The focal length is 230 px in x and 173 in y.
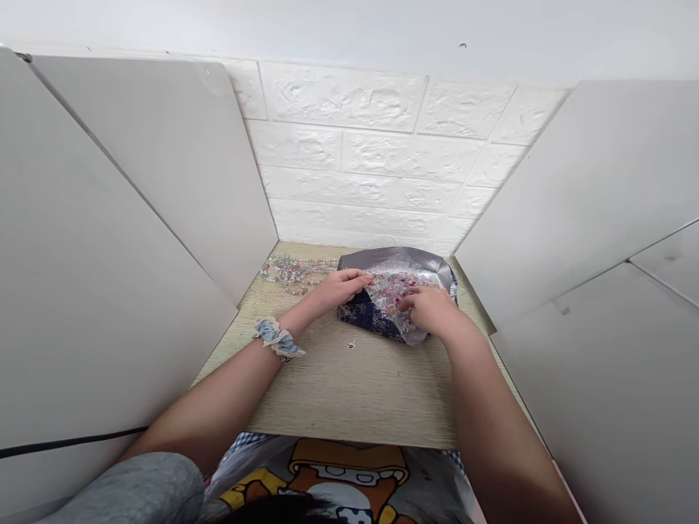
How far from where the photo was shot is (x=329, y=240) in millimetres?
509

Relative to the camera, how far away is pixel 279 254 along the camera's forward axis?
0.487 m

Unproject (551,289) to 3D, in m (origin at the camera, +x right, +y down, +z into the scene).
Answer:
(0.228, 0.042, 0.259)

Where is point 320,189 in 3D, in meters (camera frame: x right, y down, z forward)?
(-0.051, -0.167, 0.402)

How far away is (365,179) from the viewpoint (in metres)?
0.380

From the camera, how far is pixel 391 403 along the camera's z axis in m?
0.275

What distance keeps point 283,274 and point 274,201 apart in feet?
0.596

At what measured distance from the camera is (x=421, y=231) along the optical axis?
467mm

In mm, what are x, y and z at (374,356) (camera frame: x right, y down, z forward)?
(35, 175, 321)

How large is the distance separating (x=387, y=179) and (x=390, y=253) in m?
0.167

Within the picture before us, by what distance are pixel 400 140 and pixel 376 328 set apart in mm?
356

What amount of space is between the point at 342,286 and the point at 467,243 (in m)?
0.291

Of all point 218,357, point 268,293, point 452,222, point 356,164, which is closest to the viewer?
point 218,357

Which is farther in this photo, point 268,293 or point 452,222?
point 452,222

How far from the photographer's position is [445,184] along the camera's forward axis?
37.4cm

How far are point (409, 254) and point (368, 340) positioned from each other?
0.221 meters

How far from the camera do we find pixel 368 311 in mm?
341

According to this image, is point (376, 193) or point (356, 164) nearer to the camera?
point (356, 164)

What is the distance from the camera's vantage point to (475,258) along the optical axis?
0.412 m

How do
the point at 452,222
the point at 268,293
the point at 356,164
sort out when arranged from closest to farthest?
1. the point at 356,164
2. the point at 268,293
3. the point at 452,222

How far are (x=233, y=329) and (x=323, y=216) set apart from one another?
0.984 feet

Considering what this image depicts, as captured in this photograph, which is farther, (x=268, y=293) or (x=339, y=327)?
(x=268, y=293)

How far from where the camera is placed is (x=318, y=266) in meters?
0.454
